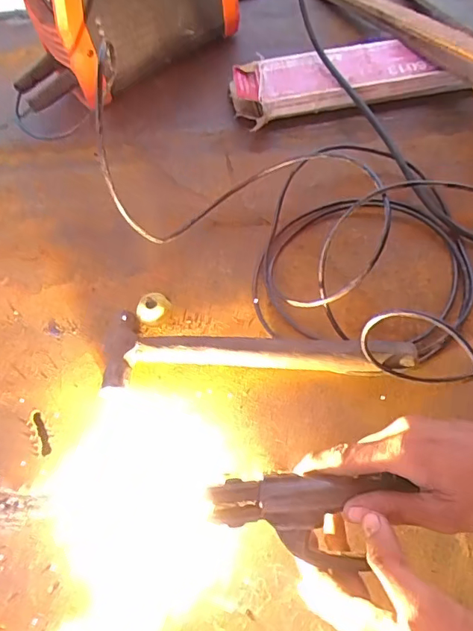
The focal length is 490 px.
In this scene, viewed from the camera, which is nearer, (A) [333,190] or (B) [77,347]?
(B) [77,347]

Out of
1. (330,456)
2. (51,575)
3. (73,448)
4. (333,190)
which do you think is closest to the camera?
(330,456)

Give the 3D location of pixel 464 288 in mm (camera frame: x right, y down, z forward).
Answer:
(229, -27, 490)

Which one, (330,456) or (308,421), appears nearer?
(330,456)

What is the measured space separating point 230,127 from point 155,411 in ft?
1.193

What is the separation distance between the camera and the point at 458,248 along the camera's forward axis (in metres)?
0.510

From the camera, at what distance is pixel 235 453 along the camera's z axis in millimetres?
431

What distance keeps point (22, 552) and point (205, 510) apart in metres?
0.153

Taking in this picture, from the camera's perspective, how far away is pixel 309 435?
437 mm

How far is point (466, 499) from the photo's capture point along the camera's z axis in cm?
29.8

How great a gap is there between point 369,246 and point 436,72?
0.813 feet

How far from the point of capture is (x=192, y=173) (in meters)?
0.585

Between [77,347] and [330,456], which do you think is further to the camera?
[77,347]

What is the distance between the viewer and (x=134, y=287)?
522mm

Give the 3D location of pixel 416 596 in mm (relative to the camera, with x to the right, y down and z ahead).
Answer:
(95, 148, 257)

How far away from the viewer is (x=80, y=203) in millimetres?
563

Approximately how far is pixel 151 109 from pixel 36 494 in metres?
0.469

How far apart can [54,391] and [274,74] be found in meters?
0.458

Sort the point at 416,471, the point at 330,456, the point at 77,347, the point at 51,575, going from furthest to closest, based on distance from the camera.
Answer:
the point at 77,347 → the point at 51,575 → the point at 330,456 → the point at 416,471

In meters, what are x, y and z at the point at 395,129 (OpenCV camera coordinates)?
(0.194, -0.227, 0.593)

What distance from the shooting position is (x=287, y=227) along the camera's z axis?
1.754 ft

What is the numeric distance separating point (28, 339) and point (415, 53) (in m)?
0.564

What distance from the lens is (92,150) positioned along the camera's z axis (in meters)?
0.608
